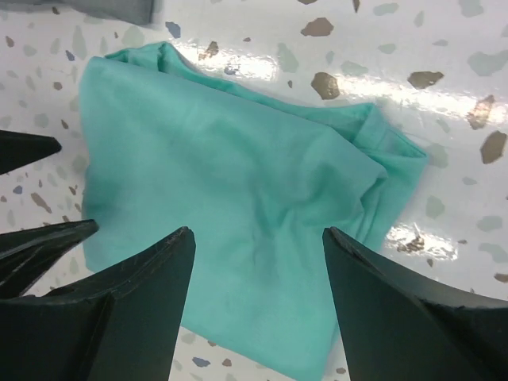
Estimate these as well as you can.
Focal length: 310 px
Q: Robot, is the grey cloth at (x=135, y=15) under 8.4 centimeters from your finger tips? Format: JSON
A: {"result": false}
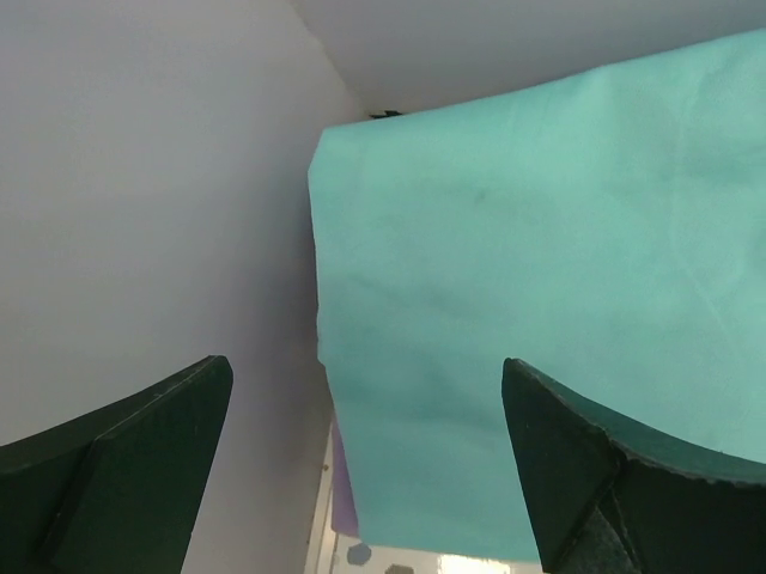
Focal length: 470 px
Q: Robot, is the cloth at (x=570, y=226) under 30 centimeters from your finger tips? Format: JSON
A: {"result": true}
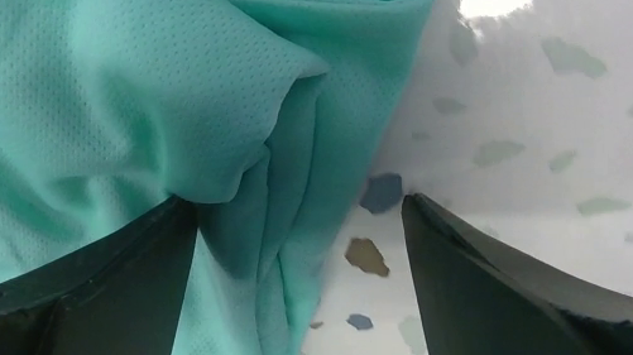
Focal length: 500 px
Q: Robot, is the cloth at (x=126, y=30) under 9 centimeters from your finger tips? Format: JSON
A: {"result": true}
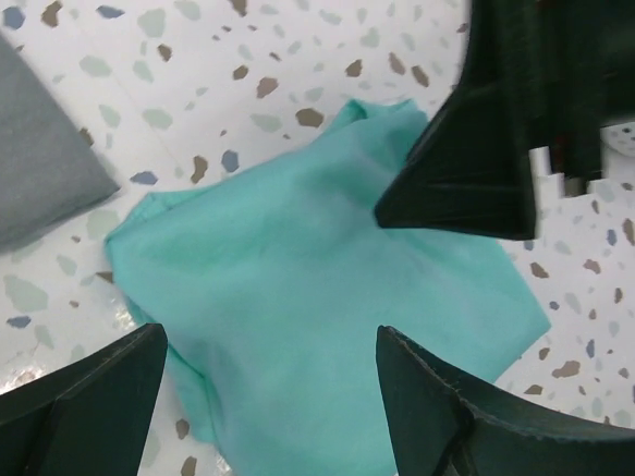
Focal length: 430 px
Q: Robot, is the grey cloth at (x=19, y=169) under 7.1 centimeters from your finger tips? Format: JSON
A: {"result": false}
